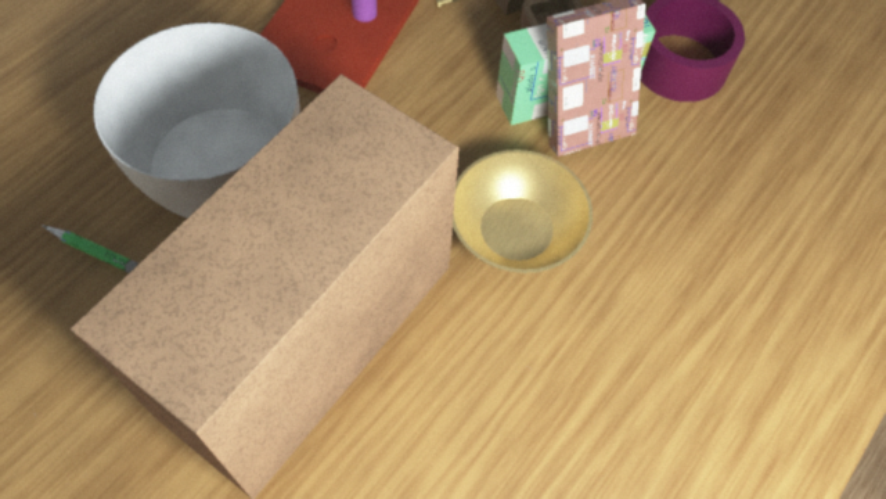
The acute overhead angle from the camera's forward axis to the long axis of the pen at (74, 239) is 68°.
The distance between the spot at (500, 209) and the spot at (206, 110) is 289 mm.
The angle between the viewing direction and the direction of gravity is 29°.
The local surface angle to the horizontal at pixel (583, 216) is 61°.
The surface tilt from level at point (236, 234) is 0°.
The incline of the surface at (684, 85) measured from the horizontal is 90°.
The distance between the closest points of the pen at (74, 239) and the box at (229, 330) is 99 mm.
